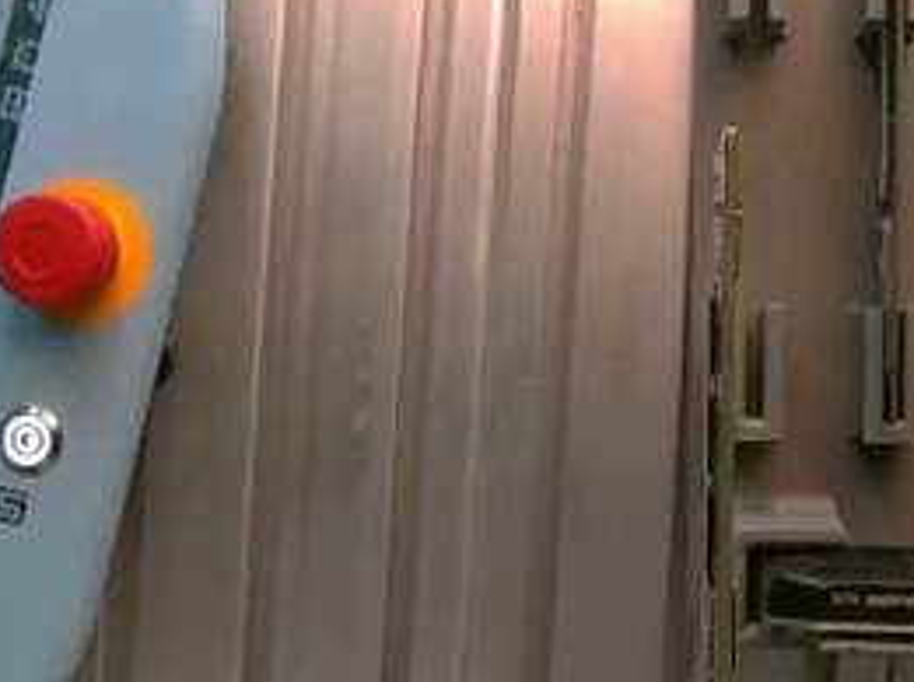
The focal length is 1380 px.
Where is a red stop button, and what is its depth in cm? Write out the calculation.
Pixel: (54, 246)
Endpoints: (56, 194), (56, 313)
Size in pixels = 313 - 194 = 119 px
Actual size: about 2.9 cm
Depth = focal length * actual size / size in pixels = 1380 * 2.9 / 119 = 33.6 cm
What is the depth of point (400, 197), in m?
0.391
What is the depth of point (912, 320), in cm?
37.2
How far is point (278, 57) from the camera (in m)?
0.392
